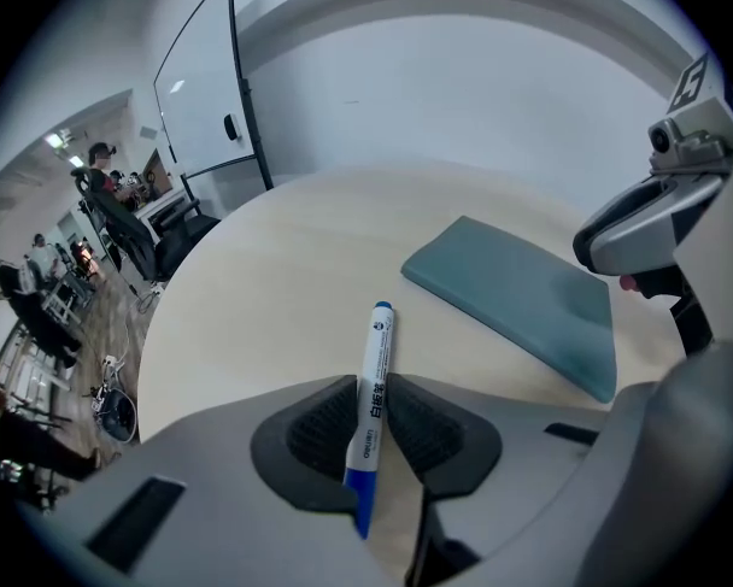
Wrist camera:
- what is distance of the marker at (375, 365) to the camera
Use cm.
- 12.3 cm
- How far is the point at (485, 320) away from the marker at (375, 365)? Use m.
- 0.094 m
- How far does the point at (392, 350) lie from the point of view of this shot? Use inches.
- 5.1 in
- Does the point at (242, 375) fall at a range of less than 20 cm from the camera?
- Yes
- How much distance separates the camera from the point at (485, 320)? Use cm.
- 13.0 cm
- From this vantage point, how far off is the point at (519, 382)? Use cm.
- 9.9 cm
